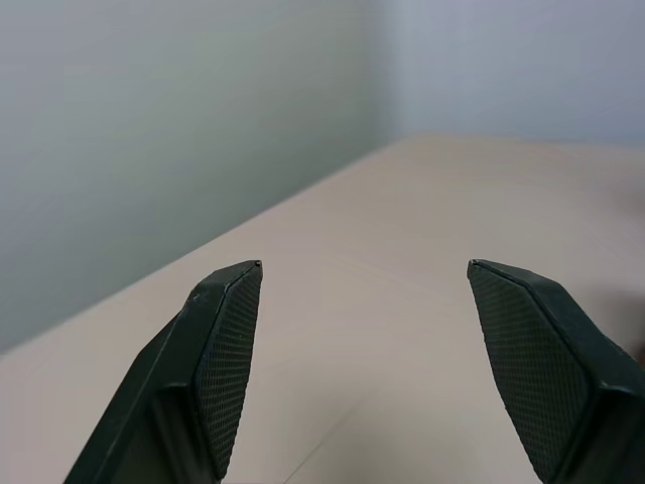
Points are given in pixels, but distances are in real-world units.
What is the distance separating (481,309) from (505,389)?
2.0 centimetres

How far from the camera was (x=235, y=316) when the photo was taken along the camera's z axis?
0.256 feet

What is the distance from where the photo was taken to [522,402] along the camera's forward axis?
3.00 inches

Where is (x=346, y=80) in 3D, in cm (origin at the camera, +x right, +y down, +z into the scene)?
(5.4, -37.6, 91.0)

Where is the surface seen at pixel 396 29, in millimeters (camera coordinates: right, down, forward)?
(174, -505, 928)

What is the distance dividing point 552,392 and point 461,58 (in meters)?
0.959

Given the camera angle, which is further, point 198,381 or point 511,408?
point 511,408

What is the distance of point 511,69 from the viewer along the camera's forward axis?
0.839 metres

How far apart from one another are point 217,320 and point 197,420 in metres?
0.016

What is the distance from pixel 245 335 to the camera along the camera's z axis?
8.5 cm

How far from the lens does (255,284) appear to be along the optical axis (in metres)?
0.095

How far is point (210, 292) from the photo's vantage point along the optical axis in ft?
0.249

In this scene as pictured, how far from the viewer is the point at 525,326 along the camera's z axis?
0.242 feet

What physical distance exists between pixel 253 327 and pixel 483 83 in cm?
94.5

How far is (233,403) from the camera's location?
3.00 inches

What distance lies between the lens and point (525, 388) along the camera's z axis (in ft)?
0.246

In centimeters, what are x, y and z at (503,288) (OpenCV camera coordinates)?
(3.8, 1.0, 8.3)

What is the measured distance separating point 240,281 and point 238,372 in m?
0.018

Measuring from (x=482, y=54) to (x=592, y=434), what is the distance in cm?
95.7
